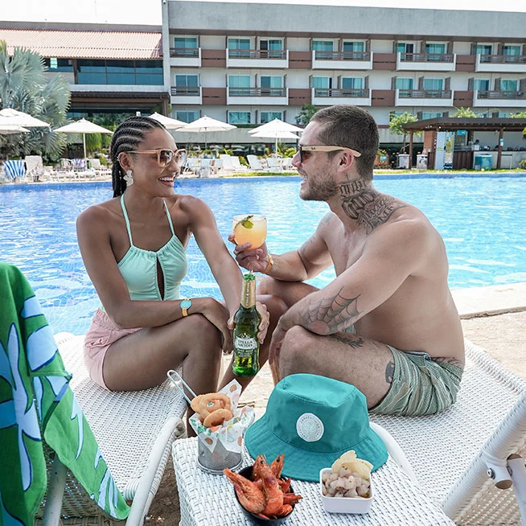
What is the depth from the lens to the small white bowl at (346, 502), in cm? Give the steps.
Opposite edges: (320, 491), (373, 491)
Real span parallel to the image plane ≈ 12.6 cm
Span in the image = 373 - 320 = 53 px
Focal length ≈ 520 px
Depth = focal length × real span / span in the image = 520 × 12.6 / 53 = 123.6 cm
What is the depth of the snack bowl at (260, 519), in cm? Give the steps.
Opposite edges: (251, 465), (252, 522)
Real span parallel to the image plane ≈ 12.9 cm
Span in the image = √((252 - 251)² + (522 - 465)²) = 57 px
Depth = focal length × real span / span in the image = 520 × 12.9 / 57 = 117.7 cm
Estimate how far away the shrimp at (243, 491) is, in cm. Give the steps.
Opposite edges: (229, 469), (253, 513)
Real span parallel to the image plane ≈ 11.6 cm
Span in the image = √((253 - 229)² + (513 - 469)²) = 50 px
Depth = focal length × real span / span in the image = 520 × 11.6 / 50 = 120.6 cm
